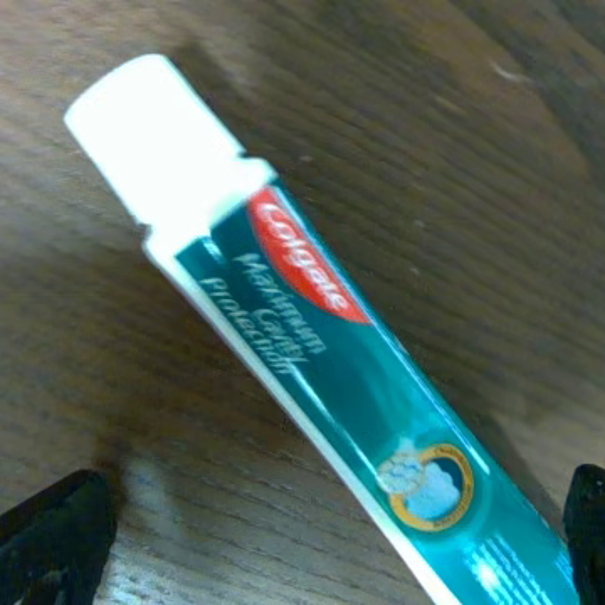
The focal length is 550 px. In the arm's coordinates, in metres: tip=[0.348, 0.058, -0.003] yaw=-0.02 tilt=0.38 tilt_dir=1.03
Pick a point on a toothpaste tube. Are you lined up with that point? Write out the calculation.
Toothpaste tube: pixel (237, 249)
Spot straight below the gripper: (312, 475)
Error right in the picture ≈ -0.014 m
Error up in the picture ≈ 0.043 m
Picture right, in the arm's axes = (cos(yaw), sin(yaw)) = (cos(-0.02), sin(-0.02)) = (1.000, -0.020)
Picture up, in the arm's axes = (-sin(yaw), cos(yaw)) = (0.020, 1.000)
Move = error right × picture right + error up × picture up = -0.014 × (1.000, -0.020) + 0.043 × (0.020, 1.000) = (-0.013, 0.043) m
New position = tip + move = (0.348, 0.058) + (-0.013, 0.043) = (0.335, 0.101) m
Distance to move = √((-0.013)² + 0.043²) = 0.045 m
Lined up (within 0.02 m)? 0.045 ≥ 0.02, so no
